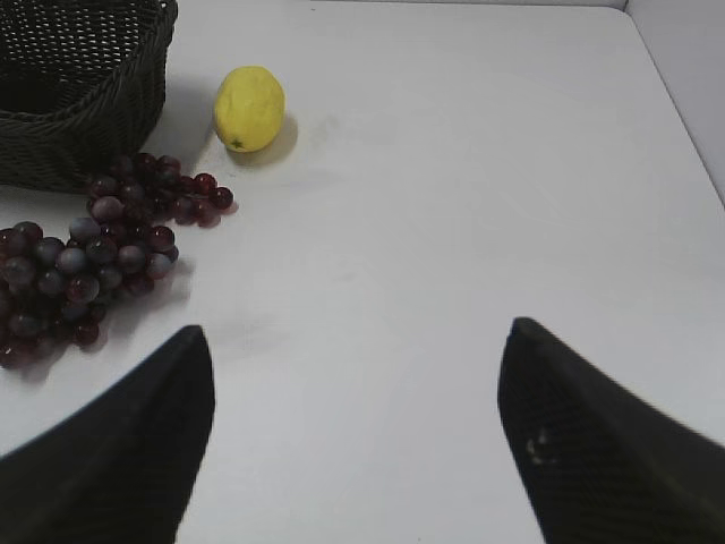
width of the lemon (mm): 60
